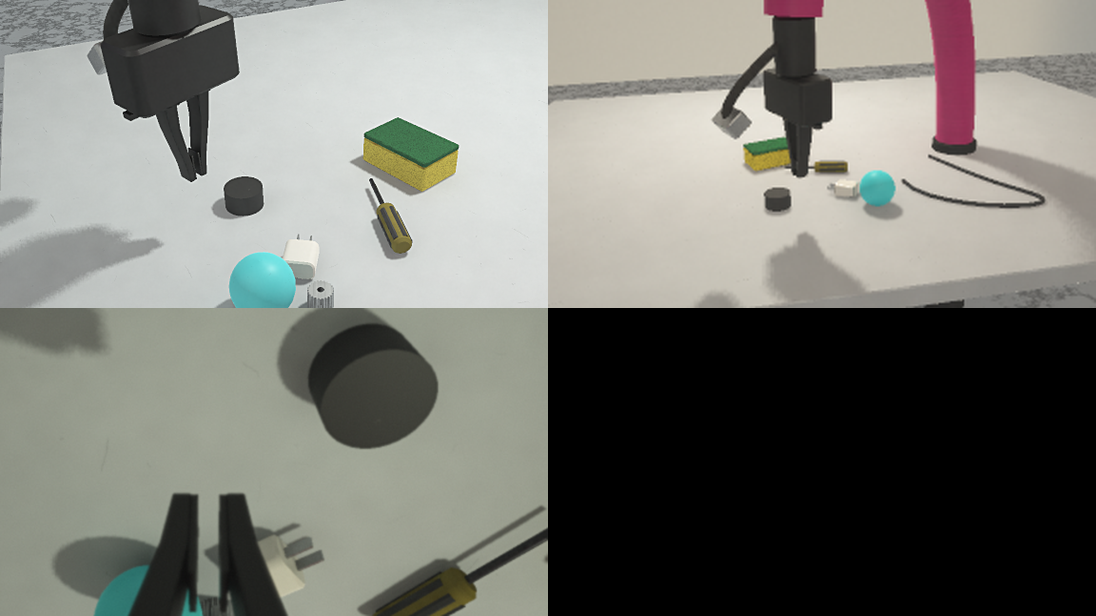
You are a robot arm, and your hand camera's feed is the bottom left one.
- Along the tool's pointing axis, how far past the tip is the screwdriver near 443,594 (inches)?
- Around 2.5 in to go.
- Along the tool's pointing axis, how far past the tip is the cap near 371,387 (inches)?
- Around 2.0 in to go.
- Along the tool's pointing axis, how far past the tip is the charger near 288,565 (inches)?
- Around 2.3 in to go.
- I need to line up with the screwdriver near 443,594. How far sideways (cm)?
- For the screwdriver near 443,594: 13.1 cm to the right.
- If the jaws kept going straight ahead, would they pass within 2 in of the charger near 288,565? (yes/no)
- no
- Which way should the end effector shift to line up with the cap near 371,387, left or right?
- I'm going with right.
